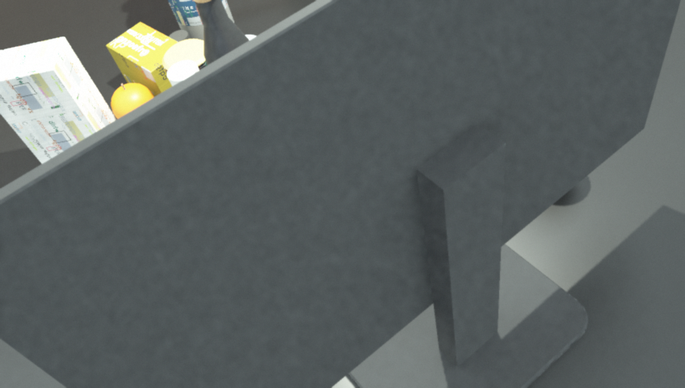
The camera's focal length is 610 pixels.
<question>The box at (49,97) further away than the spot at pixel (470,32)? Answer yes or no.</question>
<answer>yes</answer>
<question>Determine whether the spot at pixel (107,84) is positioned at a distance of less than 2 metres from the camera. Answer yes or no.</question>
<answer>yes</answer>
<question>Find the distance between the spot at pixel (460,161) and the camera. I need it in m.</question>
<answer>approximately 0.393 metres</answer>
<question>farther from camera: the spot at pixel (531,180) than the spot at pixel (6,231)? Answer yes or no.</question>
<answer>yes</answer>
<question>In terms of distance from the camera, by what margin does the spot at pixel (308,381) exceed the spot at pixel (479,172)? I need it in m.</question>
<answer>approximately 0.073 metres</answer>
<question>Could you work out the distance between the box at (49,97) and the spot at pixel (107,84)? I need it in m.</question>
<answer>approximately 0.228 metres</answer>
